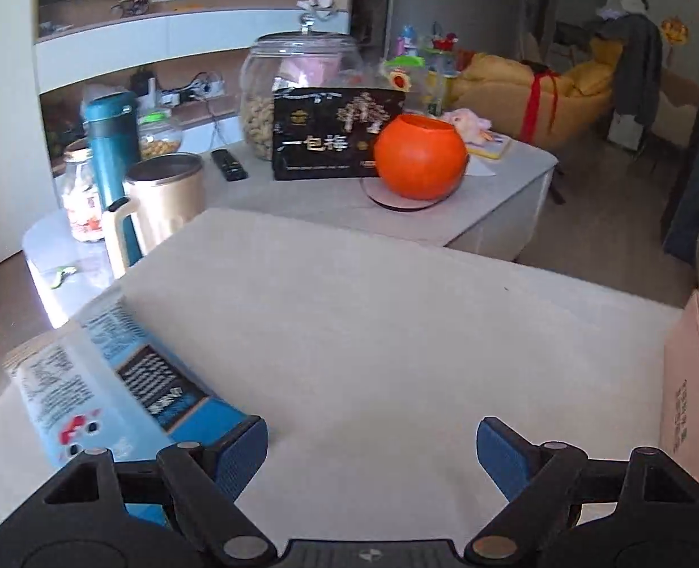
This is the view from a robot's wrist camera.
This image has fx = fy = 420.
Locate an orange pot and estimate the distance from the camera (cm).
420,155, 61.5 centimeters

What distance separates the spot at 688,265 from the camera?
146.2 centimeters.

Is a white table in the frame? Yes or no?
Yes.

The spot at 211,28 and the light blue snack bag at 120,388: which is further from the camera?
The spot at 211,28.

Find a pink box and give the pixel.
693,401

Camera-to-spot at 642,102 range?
136.4 centimeters.

